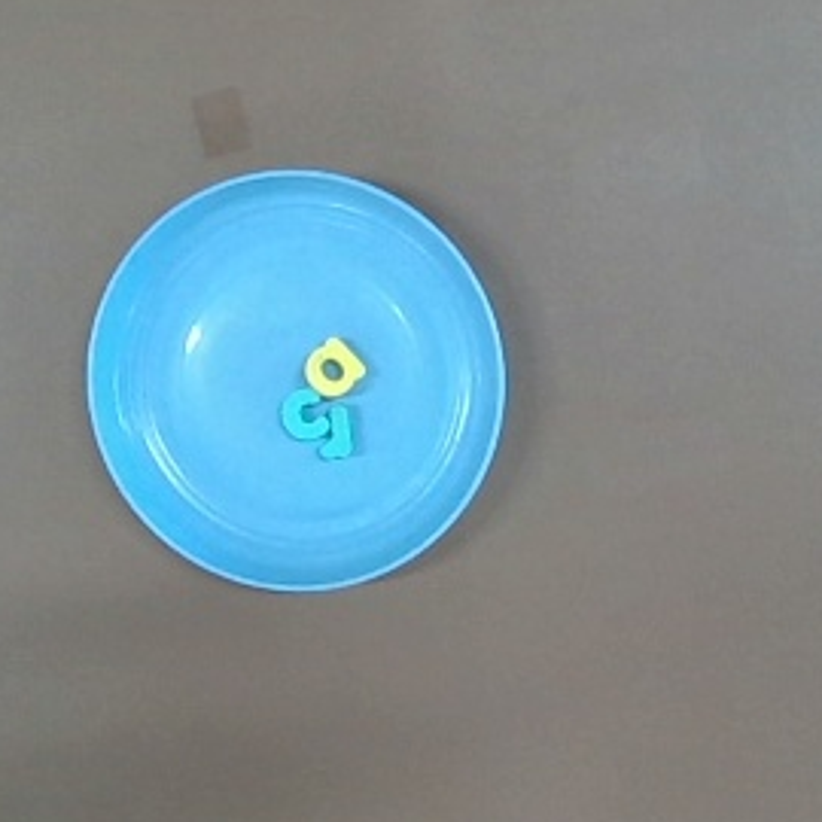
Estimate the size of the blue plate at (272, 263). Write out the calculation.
Actual size: about 19.7 cm
Edges: (296, 172), (296, 589)
Size in pixels = 589 - 172 = 417 px
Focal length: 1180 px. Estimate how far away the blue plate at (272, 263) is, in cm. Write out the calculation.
Depth = focal length * actual size / size in pixels = 1180 * 19.7 / 417 = 55.7 cm
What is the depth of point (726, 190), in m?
0.556
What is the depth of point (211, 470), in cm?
57.7
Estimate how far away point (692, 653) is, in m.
0.587
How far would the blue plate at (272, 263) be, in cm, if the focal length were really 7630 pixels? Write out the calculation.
Depth = focal length * actual size / size in pixels = 7630 * 19.7 / 417 = 360.5 cm
